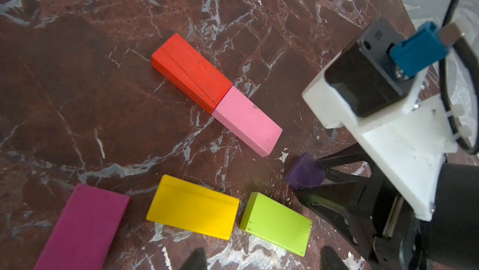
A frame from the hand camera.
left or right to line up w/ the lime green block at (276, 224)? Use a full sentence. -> Relative to my fingers, the lime green block at (276, 224) is on my right.
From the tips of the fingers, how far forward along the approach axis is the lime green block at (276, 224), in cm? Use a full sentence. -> The remaining forward travel before the fingers are even with the lime green block at (276, 224) is 6.8 centimeters.
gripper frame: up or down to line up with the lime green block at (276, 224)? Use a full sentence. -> In the gripper frame, pointing straight at the lime green block at (276, 224) requires the gripper to move down.
